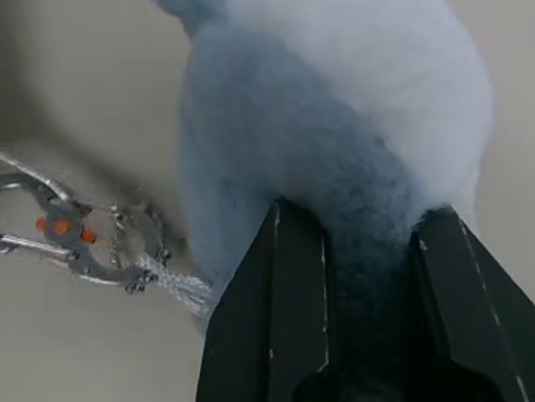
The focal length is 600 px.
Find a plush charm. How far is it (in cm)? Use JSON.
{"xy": [338, 88], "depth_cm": 8.0}
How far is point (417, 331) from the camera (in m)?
0.070
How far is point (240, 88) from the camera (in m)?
0.085
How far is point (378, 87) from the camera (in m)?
0.081
